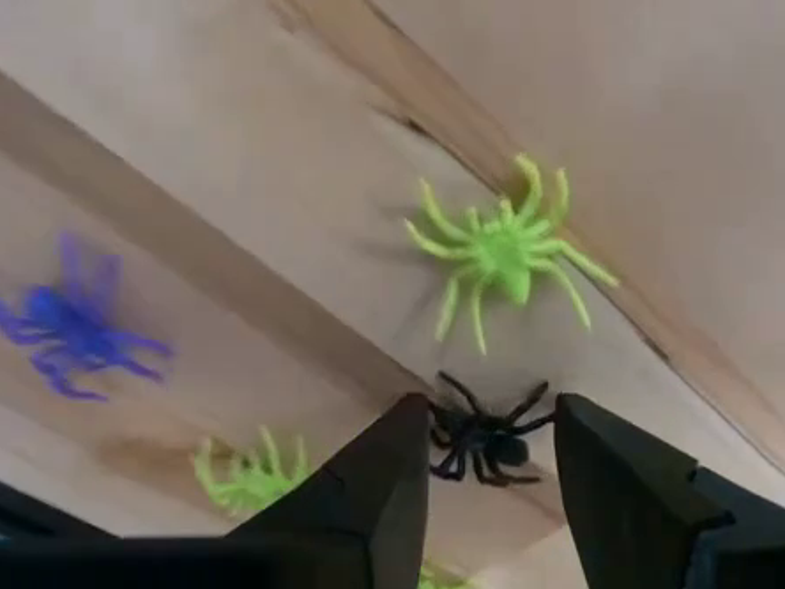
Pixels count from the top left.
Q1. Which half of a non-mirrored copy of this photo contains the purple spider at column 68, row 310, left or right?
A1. left

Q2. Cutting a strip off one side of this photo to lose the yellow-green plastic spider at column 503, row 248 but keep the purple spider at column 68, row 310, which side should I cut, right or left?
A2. right

